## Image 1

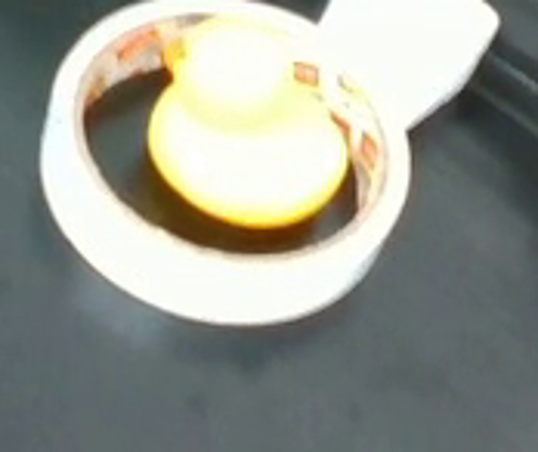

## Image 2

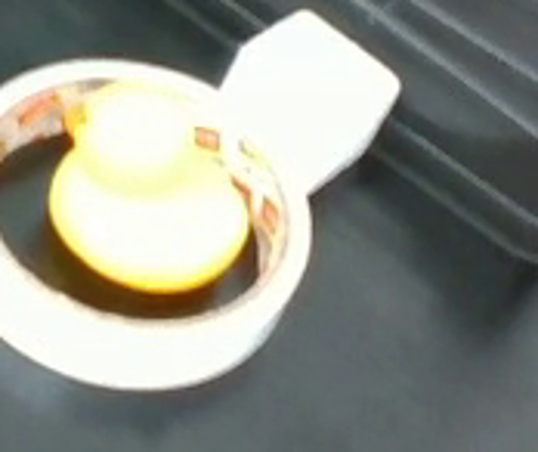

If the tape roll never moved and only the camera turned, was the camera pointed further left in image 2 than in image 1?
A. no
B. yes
A.
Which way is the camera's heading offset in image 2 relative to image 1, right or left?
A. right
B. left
A.
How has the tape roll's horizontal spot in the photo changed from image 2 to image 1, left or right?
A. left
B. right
B.
